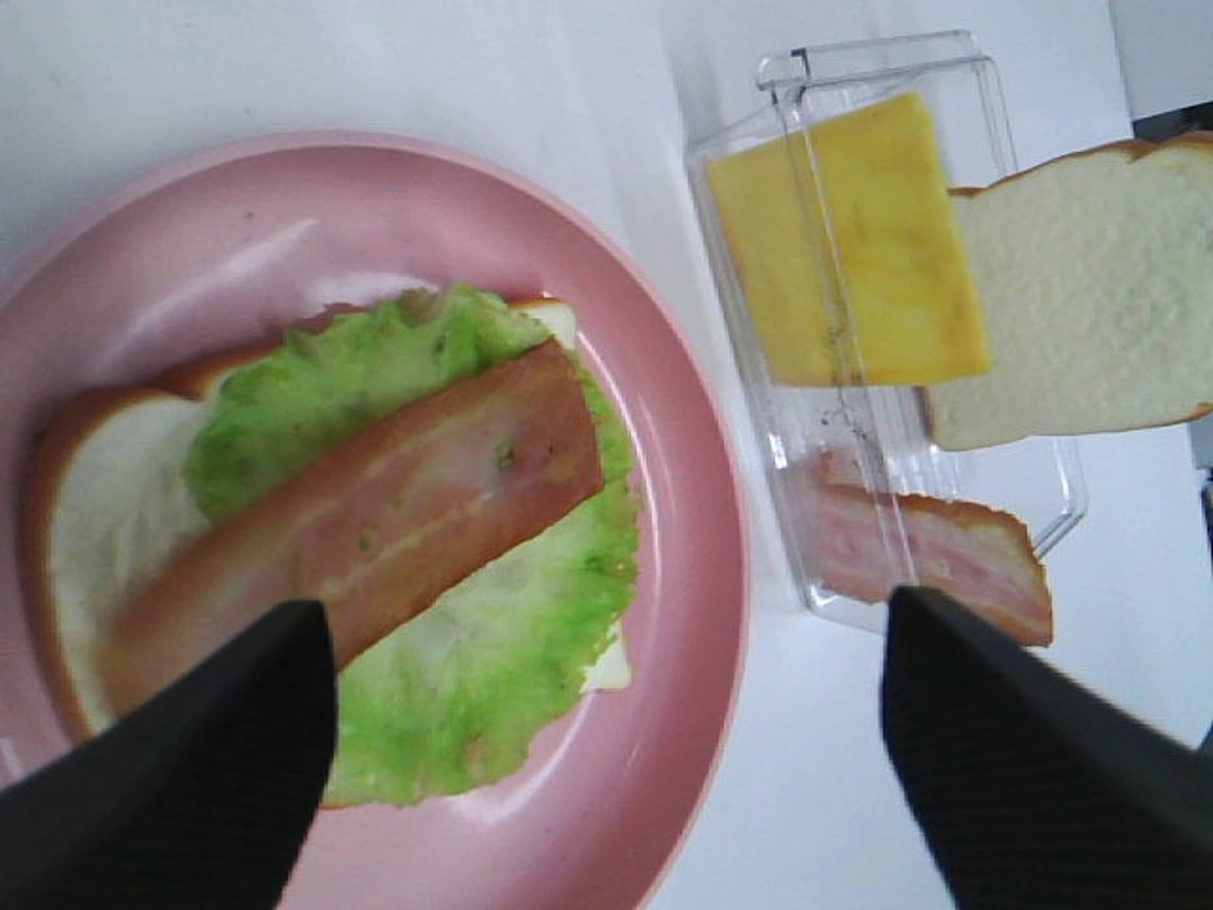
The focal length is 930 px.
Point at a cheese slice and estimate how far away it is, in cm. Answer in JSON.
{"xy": [906, 327], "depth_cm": 27.3}
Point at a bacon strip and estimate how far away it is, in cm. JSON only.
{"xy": [398, 512], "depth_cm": 20.1}
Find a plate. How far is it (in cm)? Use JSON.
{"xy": [230, 245], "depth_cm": 20.4}
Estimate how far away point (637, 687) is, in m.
0.277
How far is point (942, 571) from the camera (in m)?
0.289
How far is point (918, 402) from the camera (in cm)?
39.2
